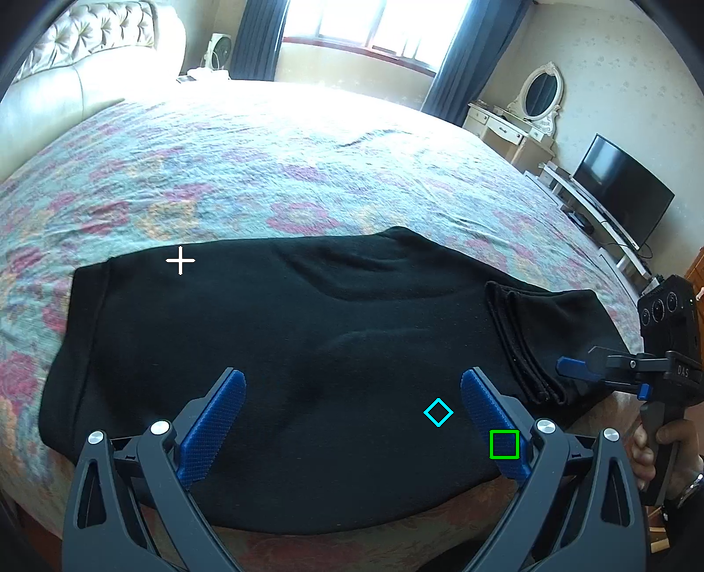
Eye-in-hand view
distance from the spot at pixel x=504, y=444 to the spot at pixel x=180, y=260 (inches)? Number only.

9.5

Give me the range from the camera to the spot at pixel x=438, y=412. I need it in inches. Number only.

6.6

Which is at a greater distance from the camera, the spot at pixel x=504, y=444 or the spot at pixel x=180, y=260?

spot at pixel x=180, y=260

